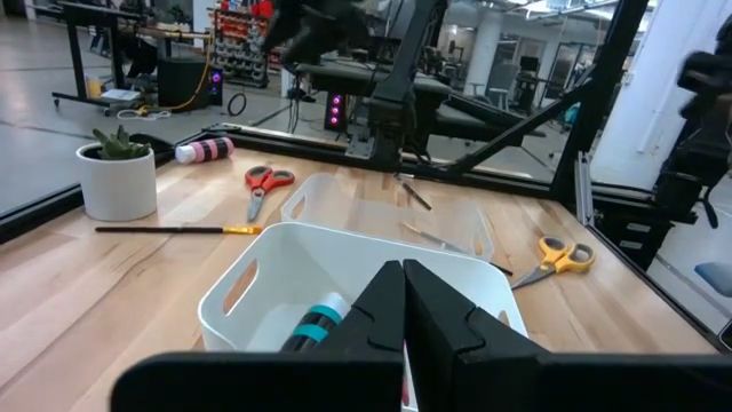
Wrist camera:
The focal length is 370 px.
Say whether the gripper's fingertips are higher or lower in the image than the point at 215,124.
The gripper's fingertips are lower in the image.
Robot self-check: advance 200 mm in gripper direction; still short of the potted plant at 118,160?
yes
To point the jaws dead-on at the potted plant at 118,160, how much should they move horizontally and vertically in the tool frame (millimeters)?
The gripper should go 286 mm left and 31 mm down.
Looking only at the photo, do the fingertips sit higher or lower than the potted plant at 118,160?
In the photo, the fingertips appear lower than the potted plant at 118,160.
